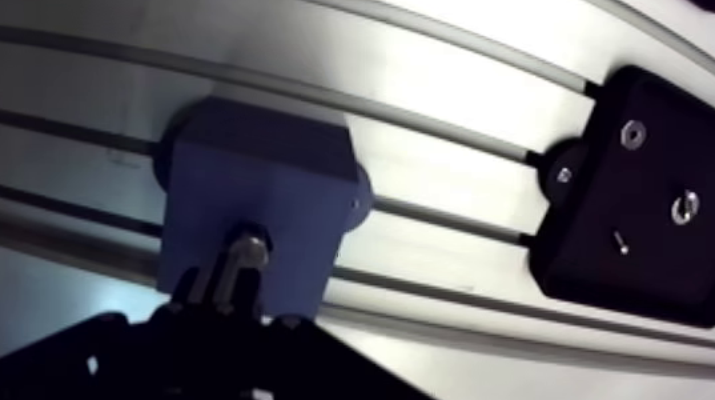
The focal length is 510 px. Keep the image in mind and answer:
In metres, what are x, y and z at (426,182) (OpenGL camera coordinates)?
(0.038, 0.010, -0.280)

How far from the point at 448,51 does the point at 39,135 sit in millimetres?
229

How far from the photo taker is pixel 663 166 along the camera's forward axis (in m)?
0.28

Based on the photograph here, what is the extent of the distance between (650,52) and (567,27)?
5.9cm

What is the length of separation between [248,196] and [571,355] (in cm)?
27.6

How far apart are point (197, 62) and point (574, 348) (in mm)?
322

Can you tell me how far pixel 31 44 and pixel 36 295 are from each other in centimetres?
16.1

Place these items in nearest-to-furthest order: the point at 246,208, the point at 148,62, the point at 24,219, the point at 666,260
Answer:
the point at 246,208, the point at 148,62, the point at 24,219, the point at 666,260

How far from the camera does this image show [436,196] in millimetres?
284

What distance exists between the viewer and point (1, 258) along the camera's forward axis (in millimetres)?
266

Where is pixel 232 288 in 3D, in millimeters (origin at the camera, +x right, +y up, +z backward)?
(-38, -27, -151)

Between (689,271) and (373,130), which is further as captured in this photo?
(689,271)

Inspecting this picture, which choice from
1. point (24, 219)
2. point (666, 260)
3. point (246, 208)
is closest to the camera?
point (246, 208)

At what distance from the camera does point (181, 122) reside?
252mm

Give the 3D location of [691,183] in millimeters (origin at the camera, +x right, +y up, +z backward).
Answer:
(227, 14, -292)

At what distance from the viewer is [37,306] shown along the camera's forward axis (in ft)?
0.93

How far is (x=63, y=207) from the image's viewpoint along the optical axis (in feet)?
0.90

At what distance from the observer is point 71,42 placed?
0.768 feet

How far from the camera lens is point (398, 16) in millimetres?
247

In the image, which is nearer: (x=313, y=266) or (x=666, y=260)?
(x=313, y=266)

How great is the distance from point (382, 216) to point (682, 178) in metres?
0.20

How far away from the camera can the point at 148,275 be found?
285 millimetres

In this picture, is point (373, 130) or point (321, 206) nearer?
point (321, 206)
